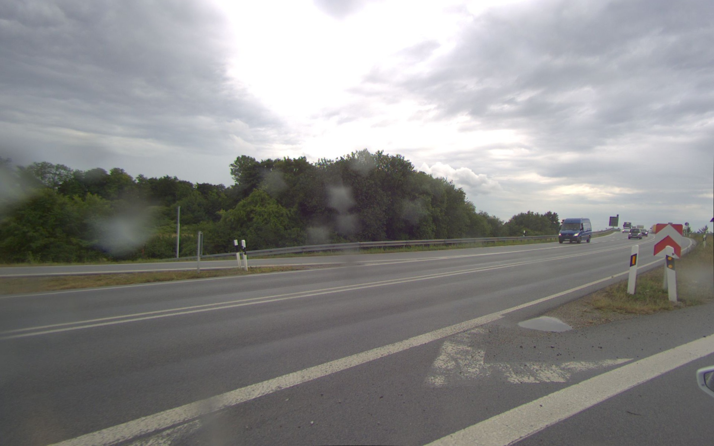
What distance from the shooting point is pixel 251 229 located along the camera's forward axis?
102ft

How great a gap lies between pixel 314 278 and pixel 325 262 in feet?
16.1

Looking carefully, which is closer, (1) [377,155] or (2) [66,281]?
(2) [66,281]

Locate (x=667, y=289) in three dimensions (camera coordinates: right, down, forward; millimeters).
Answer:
(6549, 1309, 7789)

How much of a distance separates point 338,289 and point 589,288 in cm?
570

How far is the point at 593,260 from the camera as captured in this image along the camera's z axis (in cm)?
924

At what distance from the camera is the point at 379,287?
333 inches

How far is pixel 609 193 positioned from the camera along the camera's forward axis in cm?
906

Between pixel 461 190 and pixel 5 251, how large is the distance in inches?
1858

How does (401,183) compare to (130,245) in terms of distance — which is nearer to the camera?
(130,245)

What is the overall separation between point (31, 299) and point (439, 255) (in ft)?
49.6

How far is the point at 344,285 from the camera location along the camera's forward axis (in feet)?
29.5

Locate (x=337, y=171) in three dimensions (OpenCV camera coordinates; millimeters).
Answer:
(-2214, -5109, 35738)

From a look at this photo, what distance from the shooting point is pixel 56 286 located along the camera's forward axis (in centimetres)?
904

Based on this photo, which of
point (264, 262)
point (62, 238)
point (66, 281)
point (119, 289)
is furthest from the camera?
point (62, 238)

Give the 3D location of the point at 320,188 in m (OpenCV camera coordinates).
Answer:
(-3.67, -3.39, 34.48)

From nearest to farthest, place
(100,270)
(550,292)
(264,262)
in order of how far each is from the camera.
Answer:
(550,292) → (100,270) → (264,262)

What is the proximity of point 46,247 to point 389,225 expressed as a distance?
32.0 metres

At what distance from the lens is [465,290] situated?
321 inches

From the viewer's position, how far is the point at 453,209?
48829 millimetres

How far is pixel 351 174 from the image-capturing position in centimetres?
3621

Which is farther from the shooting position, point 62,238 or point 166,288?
point 62,238

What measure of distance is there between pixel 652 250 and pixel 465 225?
50440 millimetres
